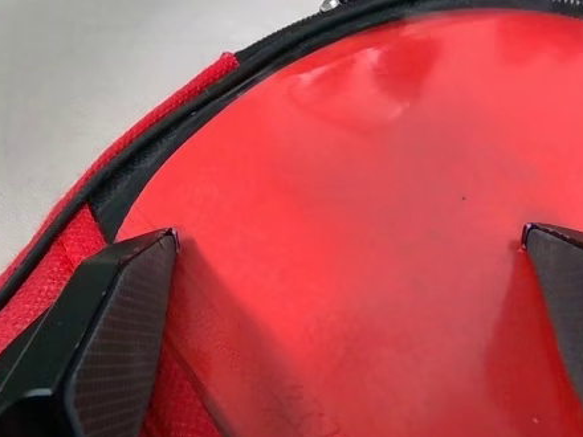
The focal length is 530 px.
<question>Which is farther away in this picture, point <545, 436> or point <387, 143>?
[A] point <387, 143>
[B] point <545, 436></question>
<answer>A</answer>
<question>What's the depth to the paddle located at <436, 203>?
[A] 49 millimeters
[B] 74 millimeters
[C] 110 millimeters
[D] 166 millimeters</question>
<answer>C</answer>
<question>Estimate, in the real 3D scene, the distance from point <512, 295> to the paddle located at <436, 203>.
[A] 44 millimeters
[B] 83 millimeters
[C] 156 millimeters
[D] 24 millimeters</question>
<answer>D</answer>
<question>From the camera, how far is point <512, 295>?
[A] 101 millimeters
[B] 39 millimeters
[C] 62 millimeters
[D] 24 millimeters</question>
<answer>A</answer>
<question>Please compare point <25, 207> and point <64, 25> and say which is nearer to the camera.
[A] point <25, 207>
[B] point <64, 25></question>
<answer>A</answer>
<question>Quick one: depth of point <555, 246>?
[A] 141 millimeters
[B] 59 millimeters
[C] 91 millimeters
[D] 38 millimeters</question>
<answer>C</answer>
